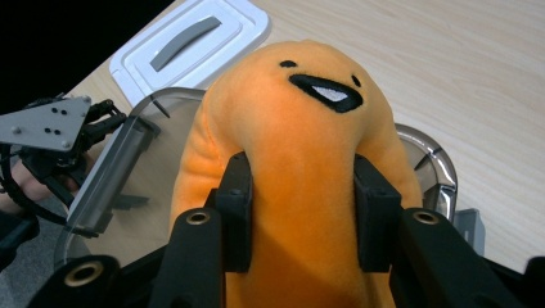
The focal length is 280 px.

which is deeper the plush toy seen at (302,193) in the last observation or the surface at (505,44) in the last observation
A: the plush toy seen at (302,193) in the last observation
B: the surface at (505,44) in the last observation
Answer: B: the surface at (505,44) in the last observation
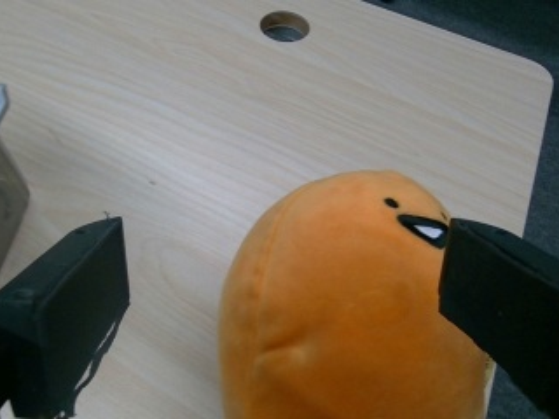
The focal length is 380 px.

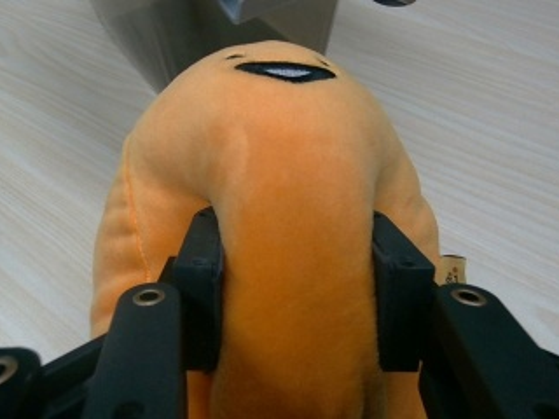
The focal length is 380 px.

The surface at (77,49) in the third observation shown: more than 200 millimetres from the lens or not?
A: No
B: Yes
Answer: B: Yes
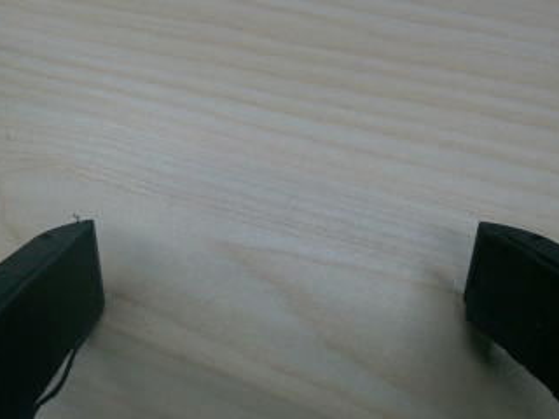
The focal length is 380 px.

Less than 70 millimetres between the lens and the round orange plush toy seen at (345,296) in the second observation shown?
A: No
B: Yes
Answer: A: No
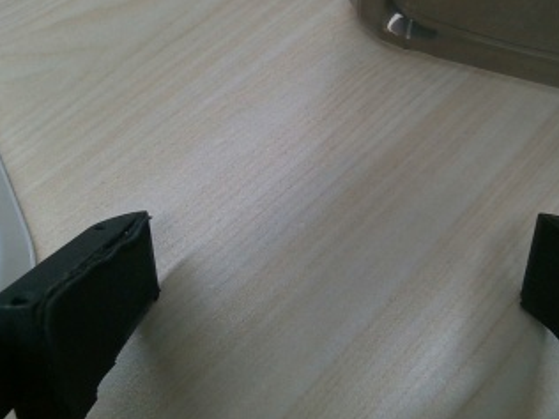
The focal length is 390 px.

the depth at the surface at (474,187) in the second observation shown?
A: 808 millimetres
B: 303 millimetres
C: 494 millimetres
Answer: B: 303 millimetres
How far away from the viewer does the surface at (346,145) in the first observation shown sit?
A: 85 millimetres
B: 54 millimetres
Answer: A: 85 millimetres
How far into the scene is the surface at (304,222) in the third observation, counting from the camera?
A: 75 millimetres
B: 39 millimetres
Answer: A: 75 millimetres
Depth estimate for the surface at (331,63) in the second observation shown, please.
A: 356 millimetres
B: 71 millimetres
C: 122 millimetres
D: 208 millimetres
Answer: A: 356 millimetres
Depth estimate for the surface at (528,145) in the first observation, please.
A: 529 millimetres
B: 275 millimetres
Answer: B: 275 millimetres
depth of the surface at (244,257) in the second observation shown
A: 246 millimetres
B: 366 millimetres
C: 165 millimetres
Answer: C: 165 millimetres
